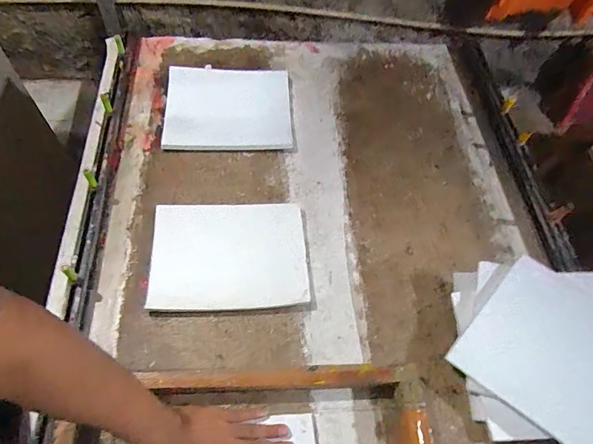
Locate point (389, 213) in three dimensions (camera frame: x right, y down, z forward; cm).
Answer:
(17.3, -1.4, 78.3)

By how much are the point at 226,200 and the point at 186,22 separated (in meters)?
1.136

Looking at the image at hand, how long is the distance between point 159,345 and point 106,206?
0.268m

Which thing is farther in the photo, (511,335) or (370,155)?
(370,155)

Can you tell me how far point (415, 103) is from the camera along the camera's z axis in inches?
36.94

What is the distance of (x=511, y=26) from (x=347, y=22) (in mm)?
634

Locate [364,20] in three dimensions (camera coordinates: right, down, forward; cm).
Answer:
(26.6, -81.3, 169.1)

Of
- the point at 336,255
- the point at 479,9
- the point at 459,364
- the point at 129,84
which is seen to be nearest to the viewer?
the point at 459,364

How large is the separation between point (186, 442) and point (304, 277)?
0.992ft

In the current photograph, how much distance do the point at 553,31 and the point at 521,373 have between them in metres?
1.653

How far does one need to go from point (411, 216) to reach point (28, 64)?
65.28 inches

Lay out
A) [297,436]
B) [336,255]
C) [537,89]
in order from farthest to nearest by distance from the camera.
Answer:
[537,89] → [336,255] → [297,436]

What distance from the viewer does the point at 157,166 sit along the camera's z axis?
768 mm

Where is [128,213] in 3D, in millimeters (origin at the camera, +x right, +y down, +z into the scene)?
(-310, -16, 710)

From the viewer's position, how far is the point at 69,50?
61.71 inches

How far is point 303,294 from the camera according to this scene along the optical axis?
25.81 inches

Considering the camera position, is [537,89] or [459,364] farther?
[537,89]

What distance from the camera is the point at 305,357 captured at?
632mm

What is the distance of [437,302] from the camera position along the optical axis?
69.3 cm

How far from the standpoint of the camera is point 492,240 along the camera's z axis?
0.770 meters

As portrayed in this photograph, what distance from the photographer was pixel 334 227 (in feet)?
2.475

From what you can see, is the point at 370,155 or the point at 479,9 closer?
the point at 370,155

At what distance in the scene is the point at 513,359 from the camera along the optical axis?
2.043 feet
